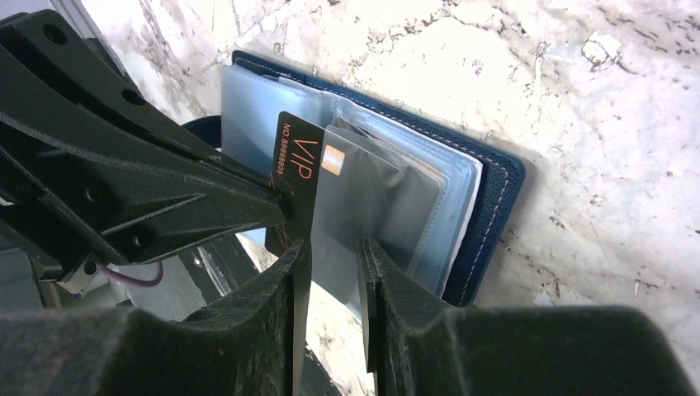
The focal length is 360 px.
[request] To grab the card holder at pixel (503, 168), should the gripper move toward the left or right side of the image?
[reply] right
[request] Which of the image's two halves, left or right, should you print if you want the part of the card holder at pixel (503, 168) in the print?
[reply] right
